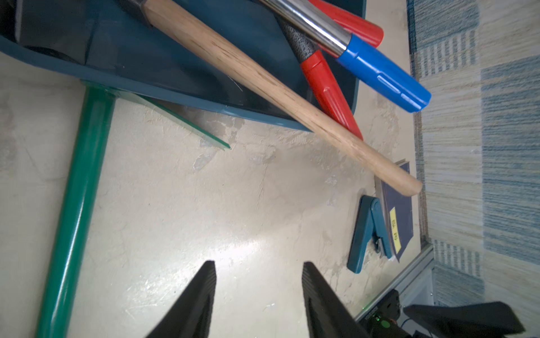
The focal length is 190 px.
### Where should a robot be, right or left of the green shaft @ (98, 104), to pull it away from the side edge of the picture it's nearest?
right

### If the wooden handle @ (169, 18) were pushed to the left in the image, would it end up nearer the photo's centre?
no

